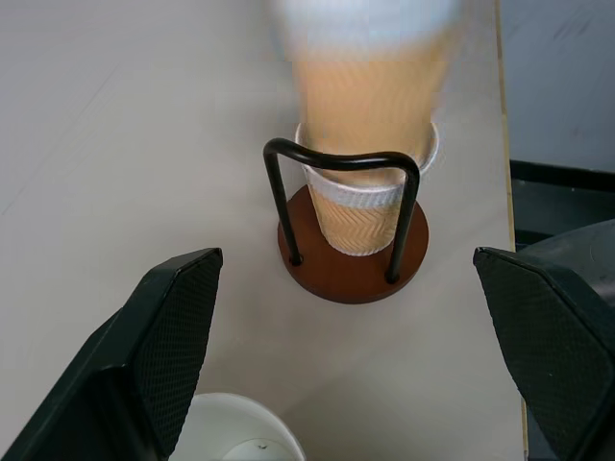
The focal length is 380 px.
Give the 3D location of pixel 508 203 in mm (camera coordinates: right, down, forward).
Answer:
(148, -21, 278)

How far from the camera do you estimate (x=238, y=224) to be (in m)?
0.284

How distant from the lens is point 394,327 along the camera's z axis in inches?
9.37

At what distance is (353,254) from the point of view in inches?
9.98

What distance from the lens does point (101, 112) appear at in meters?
0.366

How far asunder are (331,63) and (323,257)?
150mm

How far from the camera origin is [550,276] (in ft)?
0.247

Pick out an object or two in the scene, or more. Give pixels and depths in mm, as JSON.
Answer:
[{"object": "paper cup", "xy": [358, 216], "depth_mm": 202}]

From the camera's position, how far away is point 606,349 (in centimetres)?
5.9

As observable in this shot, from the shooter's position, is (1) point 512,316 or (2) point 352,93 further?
(2) point 352,93

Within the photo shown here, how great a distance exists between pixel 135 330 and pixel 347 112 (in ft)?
0.373

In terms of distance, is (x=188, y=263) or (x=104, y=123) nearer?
(x=188, y=263)

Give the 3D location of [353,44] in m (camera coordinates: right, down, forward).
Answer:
(0.014, -0.060, 0.120)

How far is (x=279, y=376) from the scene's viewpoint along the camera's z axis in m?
0.228

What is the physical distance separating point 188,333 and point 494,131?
31.4 centimetres

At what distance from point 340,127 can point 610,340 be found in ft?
0.388

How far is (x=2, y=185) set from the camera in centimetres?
33.1

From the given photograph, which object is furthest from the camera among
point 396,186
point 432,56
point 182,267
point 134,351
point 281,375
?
point 281,375
